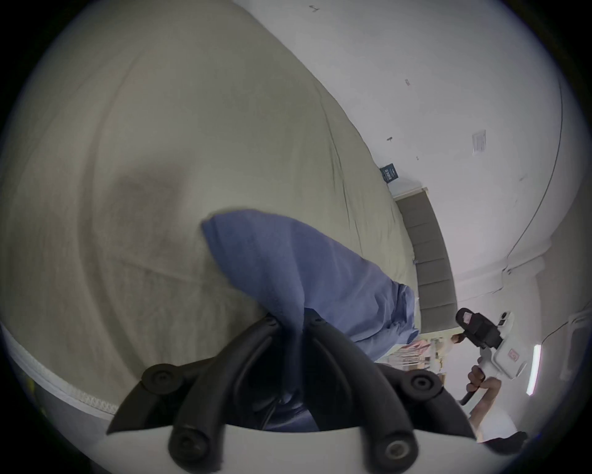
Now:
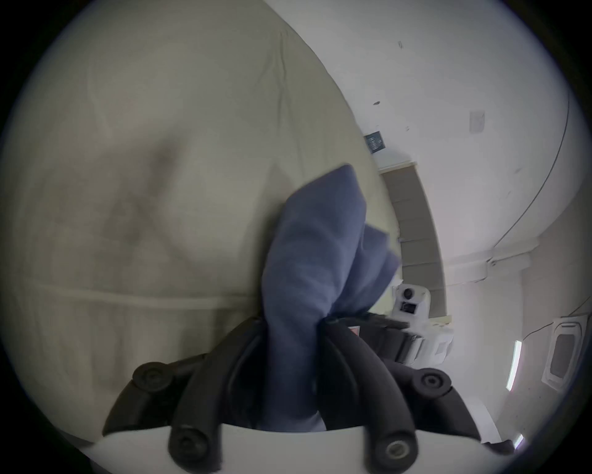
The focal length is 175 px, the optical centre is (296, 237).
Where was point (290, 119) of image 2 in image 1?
[337, 196]
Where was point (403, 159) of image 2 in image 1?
[415, 186]
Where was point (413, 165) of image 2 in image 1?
[424, 190]
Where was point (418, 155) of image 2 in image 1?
[428, 181]
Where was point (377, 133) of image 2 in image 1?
[391, 165]
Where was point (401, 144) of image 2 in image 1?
[412, 172]
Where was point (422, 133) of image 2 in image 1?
[430, 160]
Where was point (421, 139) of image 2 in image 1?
[429, 166]
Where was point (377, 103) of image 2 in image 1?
[390, 138]
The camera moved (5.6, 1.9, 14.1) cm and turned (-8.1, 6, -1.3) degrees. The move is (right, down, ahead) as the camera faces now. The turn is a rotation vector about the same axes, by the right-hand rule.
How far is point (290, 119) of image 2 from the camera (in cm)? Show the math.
Same point in image 1: (337, 196)
Lens distortion: too large to triangulate
Depth ≈ 18.2 cm
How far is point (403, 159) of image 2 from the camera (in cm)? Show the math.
Same point in image 1: (415, 186)
Lens distortion: too large to triangulate
Depth ≈ 116.7 cm
